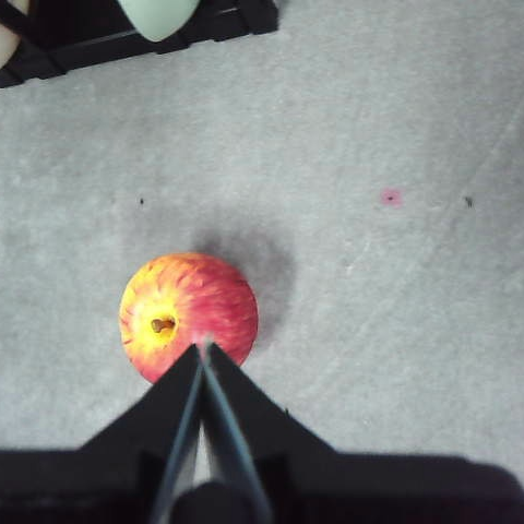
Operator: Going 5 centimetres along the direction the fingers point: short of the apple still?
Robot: yep
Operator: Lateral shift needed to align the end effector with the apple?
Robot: It's 0.8 centimetres to the left.
